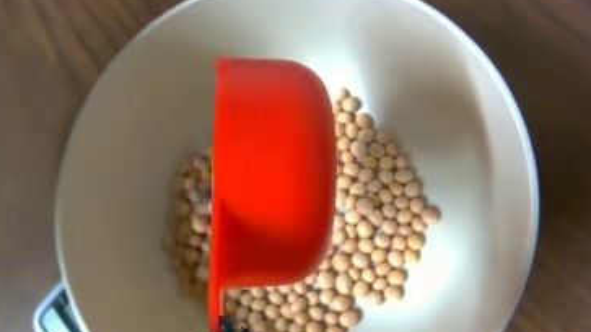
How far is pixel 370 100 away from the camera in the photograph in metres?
0.242

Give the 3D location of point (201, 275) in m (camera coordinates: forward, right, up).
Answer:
(0.238, -0.044, -0.051)

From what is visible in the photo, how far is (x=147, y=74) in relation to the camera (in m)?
0.214

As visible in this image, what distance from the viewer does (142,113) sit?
22.2 centimetres

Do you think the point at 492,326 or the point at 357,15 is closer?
the point at 492,326

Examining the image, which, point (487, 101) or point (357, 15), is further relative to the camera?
point (357, 15)

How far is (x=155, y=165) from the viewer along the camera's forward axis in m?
0.239

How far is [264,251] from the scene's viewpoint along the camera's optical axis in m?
0.101

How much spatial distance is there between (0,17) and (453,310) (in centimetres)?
34.4

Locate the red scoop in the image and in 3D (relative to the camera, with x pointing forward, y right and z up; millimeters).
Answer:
(272, 163), at (101, -5, 0)

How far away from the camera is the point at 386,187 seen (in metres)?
0.237

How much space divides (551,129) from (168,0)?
223 millimetres

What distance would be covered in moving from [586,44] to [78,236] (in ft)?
0.822

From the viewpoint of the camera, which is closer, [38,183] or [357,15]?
[357,15]

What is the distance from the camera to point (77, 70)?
330mm

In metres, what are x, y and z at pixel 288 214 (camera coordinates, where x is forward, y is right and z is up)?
(0.102, -0.002, -0.009)

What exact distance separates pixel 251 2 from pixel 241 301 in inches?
4.99

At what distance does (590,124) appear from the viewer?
270 mm
